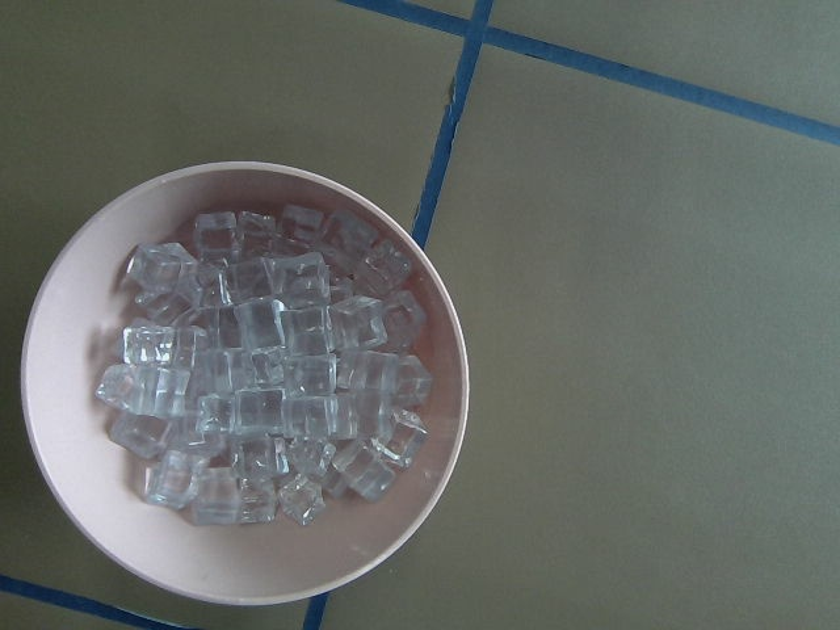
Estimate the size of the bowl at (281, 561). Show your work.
True size ≈ 20.1 cm
Edges: (21, 383), (467, 383)
Size in pixels = 467 − 21 = 446 px
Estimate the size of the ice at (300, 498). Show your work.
True size ≈ 2.4 cm
Edges: (287, 483), (316, 515)
Size in pixels = √((316 − 287)² + (515 − 483)²) = 43 px
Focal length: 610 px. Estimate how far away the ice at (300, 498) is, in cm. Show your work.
Depth = focal length × true size / size in pixels = 610 × 2.4 / 43 = 34.0 cm
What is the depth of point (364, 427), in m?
0.32
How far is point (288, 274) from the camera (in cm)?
30.9
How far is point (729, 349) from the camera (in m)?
0.37
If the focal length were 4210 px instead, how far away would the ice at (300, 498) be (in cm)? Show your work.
Depth = focal length × true size / size in pixels = 4210 × 2.4 / 43 = 235.0 cm
